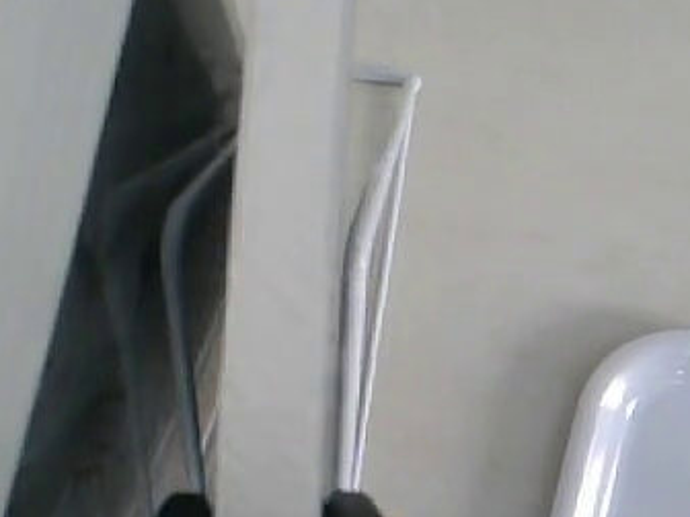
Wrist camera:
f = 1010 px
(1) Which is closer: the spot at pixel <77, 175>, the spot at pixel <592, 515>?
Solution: The spot at pixel <77, 175>
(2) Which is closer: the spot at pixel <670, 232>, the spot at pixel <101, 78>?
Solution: The spot at pixel <101, 78>
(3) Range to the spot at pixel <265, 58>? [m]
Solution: Roughly 0.107 metres
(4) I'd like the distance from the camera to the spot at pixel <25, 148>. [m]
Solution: Roughly 0.123 metres
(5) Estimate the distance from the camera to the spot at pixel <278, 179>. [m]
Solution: Roughly 0.103 metres
